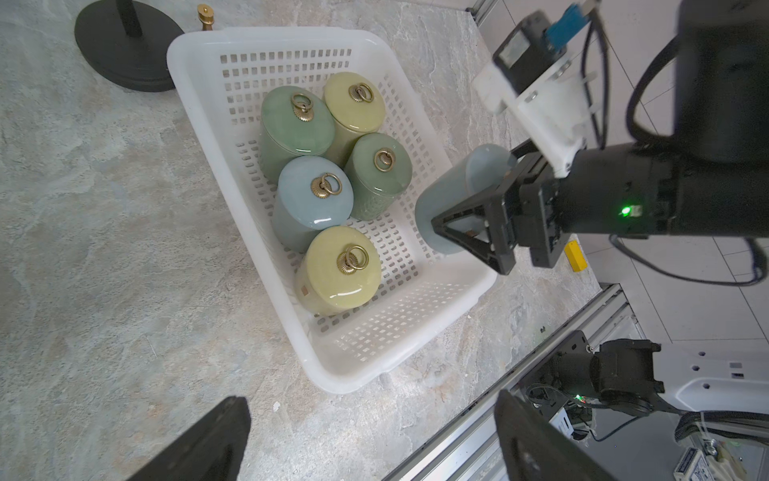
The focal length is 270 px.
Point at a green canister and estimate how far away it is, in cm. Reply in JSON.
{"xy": [297, 121], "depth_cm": 29.0}
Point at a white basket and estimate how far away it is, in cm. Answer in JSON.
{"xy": [228, 65], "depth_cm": 28.7}
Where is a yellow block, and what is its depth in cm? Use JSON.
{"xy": [578, 263], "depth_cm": 56.4}
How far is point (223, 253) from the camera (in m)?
0.308
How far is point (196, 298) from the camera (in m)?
0.287
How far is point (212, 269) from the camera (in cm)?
29.9
